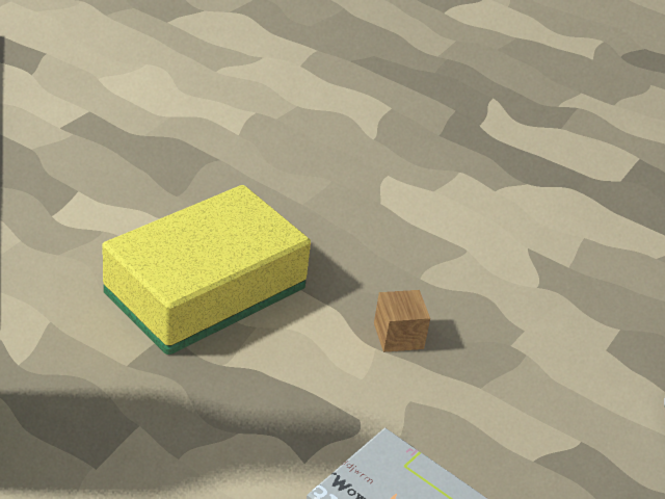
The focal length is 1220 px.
| the surface at (x=25, y=90) distance from the sponge near (x=205, y=267) | 25.2cm |
| depth at the surface at (x=304, y=201) | 77.0cm |
| the sponge near (x=205, y=267) vs the surface at (x=365, y=490) closest | The surface at (x=365, y=490) |
| direct distance the cube near (x=401, y=320)–the surface at (x=490, y=358) | 5.8cm |
| the cube near (x=401, y=320) depth estimate | 66.0cm |
| range the surface at (x=259, y=340) to the surface at (x=519, y=476) | 15.9cm |
